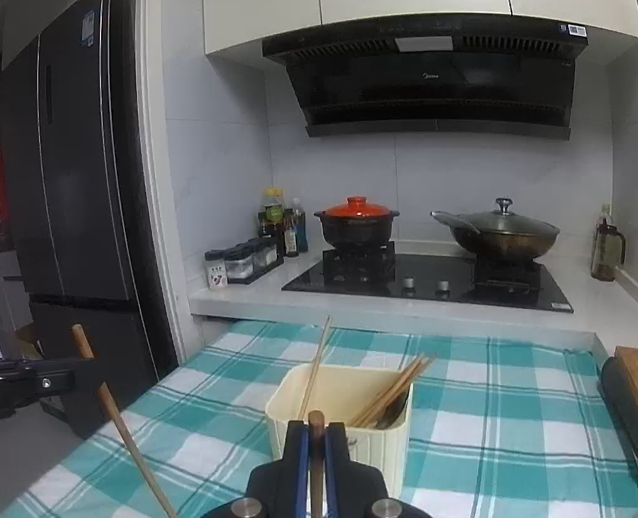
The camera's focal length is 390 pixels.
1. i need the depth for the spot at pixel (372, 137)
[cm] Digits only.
129.6
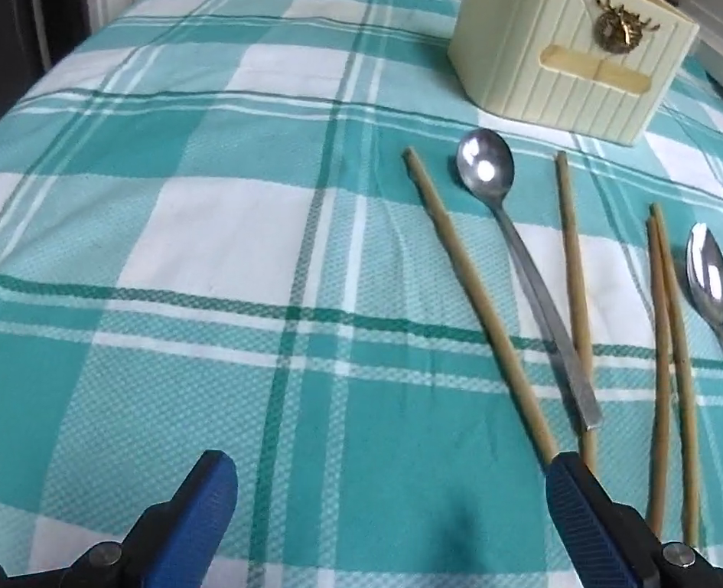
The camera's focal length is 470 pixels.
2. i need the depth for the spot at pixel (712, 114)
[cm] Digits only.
45.7
